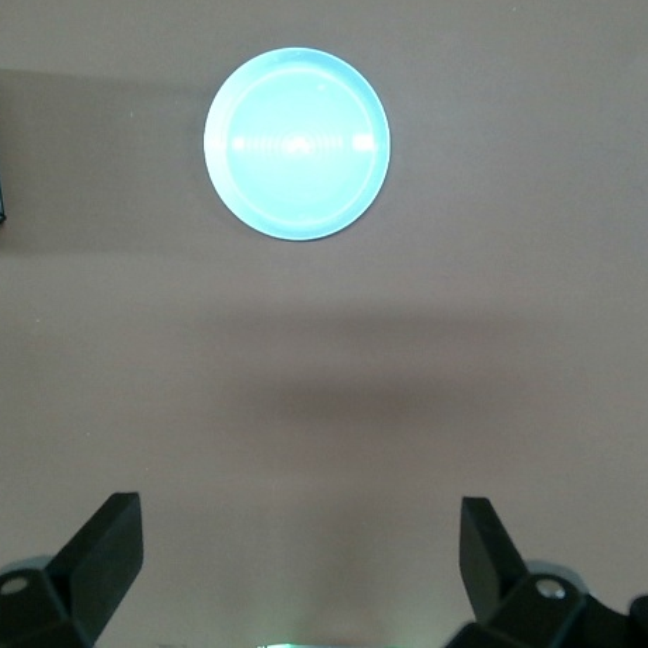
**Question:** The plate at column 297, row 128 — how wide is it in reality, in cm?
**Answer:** 18.8

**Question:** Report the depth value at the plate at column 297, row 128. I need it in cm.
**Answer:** 55.6

